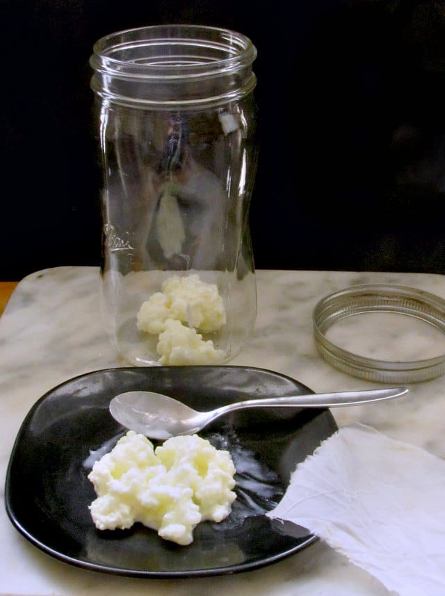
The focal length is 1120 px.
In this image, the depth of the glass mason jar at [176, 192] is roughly 0.580 m.
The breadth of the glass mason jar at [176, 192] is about 0.078 m.
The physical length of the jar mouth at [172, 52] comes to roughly 0.085 m.
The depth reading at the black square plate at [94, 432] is 0.515 m.
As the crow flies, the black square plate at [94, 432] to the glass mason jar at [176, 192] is 0.139 m.
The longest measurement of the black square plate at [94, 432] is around 0.149 m.
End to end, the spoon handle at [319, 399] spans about 0.090 m.
